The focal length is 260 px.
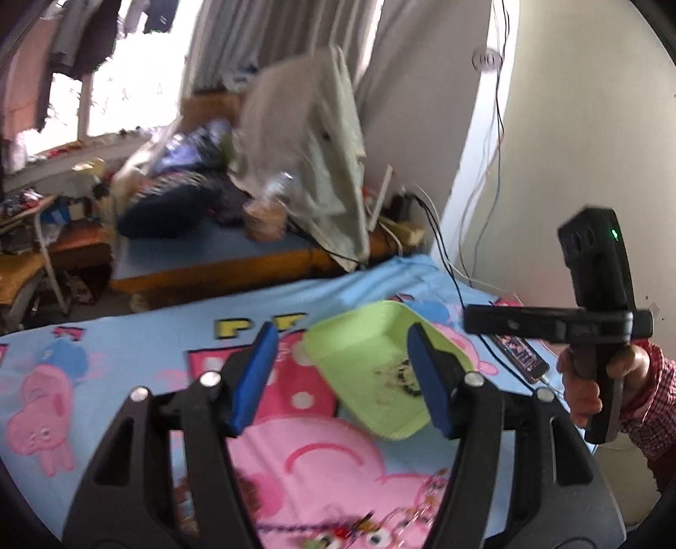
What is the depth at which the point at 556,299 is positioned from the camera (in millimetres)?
460

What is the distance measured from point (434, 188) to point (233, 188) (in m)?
0.55

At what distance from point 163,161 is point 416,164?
1.10 meters

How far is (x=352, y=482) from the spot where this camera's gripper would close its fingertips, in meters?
0.18

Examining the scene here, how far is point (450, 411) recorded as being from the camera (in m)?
0.07

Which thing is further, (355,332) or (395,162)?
(395,162)

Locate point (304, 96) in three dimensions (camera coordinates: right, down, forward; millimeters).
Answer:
(-74, -333, 428)

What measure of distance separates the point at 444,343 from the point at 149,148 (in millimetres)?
1586

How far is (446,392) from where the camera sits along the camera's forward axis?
0.07 m

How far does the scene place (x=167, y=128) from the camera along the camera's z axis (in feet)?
3.50

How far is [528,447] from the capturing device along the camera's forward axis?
4.8 centimetres

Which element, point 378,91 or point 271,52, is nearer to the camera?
point 378,91

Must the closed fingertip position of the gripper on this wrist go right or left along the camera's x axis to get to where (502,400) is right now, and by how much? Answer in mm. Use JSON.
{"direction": "right", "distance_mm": 50}

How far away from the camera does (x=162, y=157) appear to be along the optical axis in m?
0.98

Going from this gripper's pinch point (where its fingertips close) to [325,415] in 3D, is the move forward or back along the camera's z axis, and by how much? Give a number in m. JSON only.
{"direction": "forward", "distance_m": 0.122}

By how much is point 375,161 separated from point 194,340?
0.67 meters

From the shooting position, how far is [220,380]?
2.86 inches

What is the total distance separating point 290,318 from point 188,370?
0.567 ft

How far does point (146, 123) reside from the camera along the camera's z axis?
1122 millimetres

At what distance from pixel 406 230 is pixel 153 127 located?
1599 mm

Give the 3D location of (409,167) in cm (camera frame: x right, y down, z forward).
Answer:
(17.5, -26.2, 63.6)

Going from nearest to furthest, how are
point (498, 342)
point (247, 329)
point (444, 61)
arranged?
point (247, 329), point (498, 342), point (444, 61)

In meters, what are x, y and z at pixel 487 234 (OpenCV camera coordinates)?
(0.383, -0.087, 0.611)

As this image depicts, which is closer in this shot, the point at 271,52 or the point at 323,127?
the point at 323,127

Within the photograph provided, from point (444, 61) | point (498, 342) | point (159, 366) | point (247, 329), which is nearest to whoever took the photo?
point (159, 366)

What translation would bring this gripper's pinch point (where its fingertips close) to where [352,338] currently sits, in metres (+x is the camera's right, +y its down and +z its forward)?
(0.014, 0.062, 0.216)

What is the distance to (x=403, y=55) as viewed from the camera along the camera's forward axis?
0.55 metres
